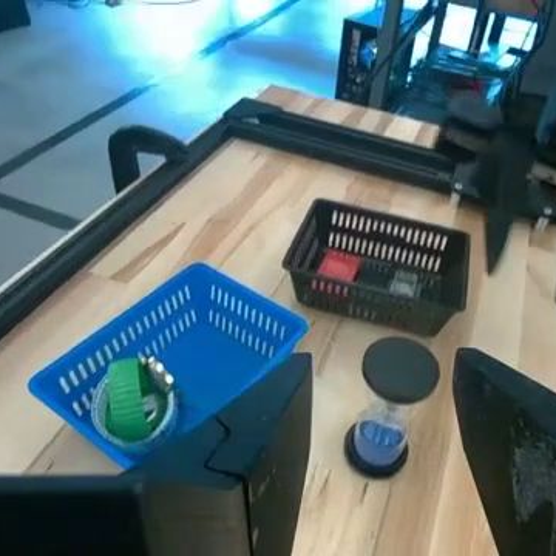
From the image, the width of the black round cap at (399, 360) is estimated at 0.04 m.
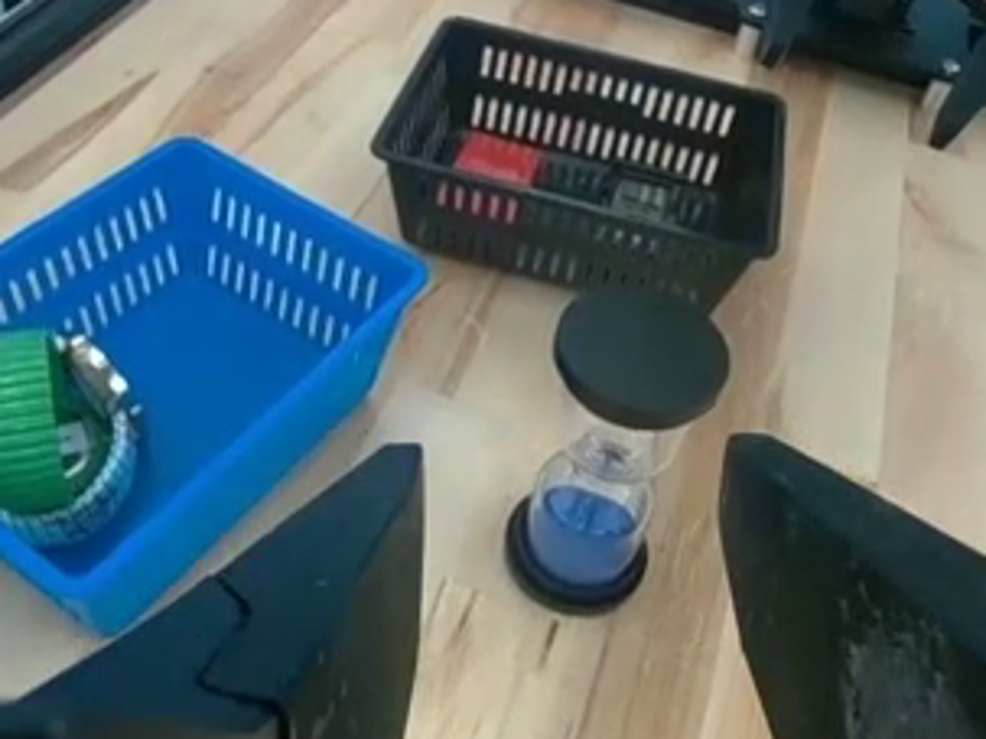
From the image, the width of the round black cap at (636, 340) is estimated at 0.05 m.
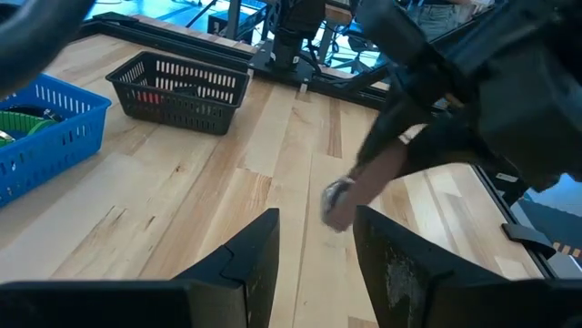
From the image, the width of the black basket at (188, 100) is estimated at 0.15 m.
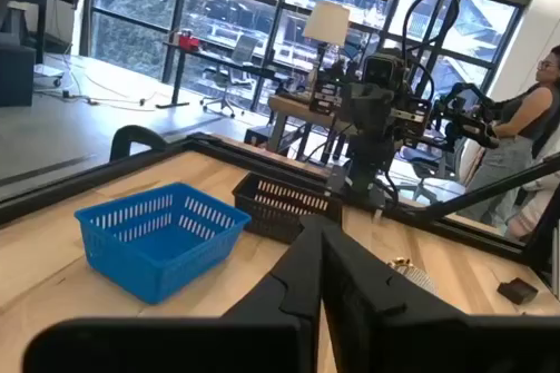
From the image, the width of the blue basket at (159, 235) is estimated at 0.17 m.
